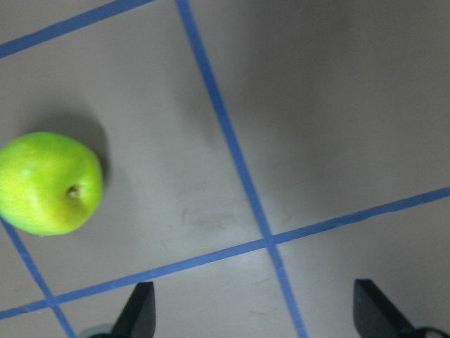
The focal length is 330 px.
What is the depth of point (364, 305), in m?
0.133
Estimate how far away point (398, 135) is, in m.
0.278
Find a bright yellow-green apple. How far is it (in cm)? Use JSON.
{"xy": [50, 174], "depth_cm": 24.6}
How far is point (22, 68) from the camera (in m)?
0.257
